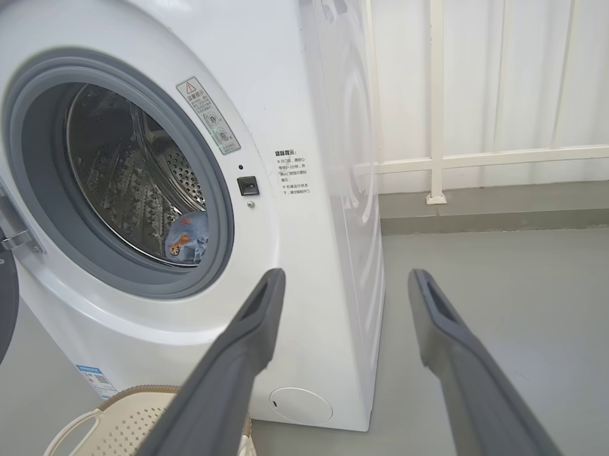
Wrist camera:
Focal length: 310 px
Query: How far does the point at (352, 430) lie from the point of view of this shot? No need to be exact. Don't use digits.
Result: fifty-two centimetres
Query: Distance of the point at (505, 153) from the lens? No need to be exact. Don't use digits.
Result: ninety-six centimetres
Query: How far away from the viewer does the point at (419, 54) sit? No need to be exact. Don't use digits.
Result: ninety-one centimetres
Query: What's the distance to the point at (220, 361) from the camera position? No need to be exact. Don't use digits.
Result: seven centimetres
